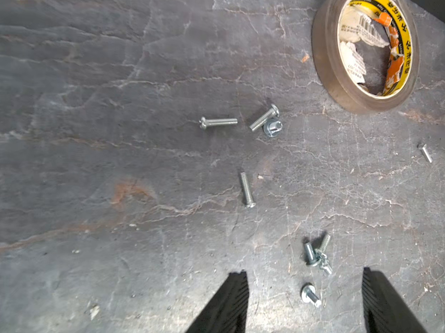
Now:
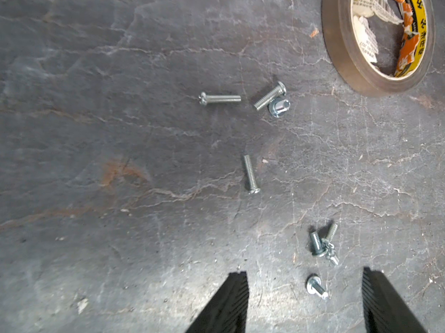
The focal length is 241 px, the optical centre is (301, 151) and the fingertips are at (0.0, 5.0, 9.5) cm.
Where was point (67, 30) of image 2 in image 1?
[85, 68]
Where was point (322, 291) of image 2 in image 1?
[316, 299]
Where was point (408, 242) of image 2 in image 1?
[402, 252]
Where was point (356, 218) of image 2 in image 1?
[349, 229]
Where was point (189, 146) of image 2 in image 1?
[190, 165]
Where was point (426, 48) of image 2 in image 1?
[411, 68]
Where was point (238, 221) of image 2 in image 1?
[235, 233]
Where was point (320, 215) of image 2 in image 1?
[313, 227]
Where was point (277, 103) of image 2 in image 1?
[270, 124]
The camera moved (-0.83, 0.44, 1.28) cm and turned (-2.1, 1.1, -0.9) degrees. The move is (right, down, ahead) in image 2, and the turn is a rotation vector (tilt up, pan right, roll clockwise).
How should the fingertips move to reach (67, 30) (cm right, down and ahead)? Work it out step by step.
In image 1: (85, 68)
Lens distortion: small
Without the rotation = (85, 68) rotated by (2.1, -1.1, 0.9) degrees = (75, 53)
Parallax in y = 53 − 30 = 23 px
Pixels from centre = 53 − 151 = -98 px
Depth = (focal length × move down − pixels from centre × move ahead) / parallax = (241 × 0.44 − (-98) × 1.28) / 23 = (106.04 − (-125.44)) / 23 = 231.48 / 23 = 10.1 cm
Right of the camera ≈ -9.9 cm
Down from the camera ≈ -4.7 cm
Offset = (right, down, depth) − fingertips = (-9.9, -4.7, 10.1) − (0.0, 5.0, 9.5) = (-9.9, -9.7, 0.6) cm
Would closing now pinch that exact spot? no
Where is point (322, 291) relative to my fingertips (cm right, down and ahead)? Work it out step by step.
In image 1: (316, 299)
Lens distortion: small
Without the rotation = (316, 299) rotated by (2.1, -1.1, 0.9) degrees = (309, 287)
Parallax in x = 309 − 322 = -13 px
Pixels from centre = 309 − 301 = 8 px
Depth = (focal length × move right − pixels from centre × move ahead) / parallax = (241 × (-0.83) − 8 × 1.28) / (-13) = (-200.03 − 10.24) / (-13) = -210.27 / (-13) = 16.2 cm
Right of the camera ≈ 1.4 cm
Down from the camera ≈ 8.8 cm
Offset = (right, down, depth) − fingertips = (1.4, 8.8, 16.2) − (0.0, 5.0, 9.5) = (1.4, 3.8, 6.7) cm
Would closing now pinch that exact spot? no
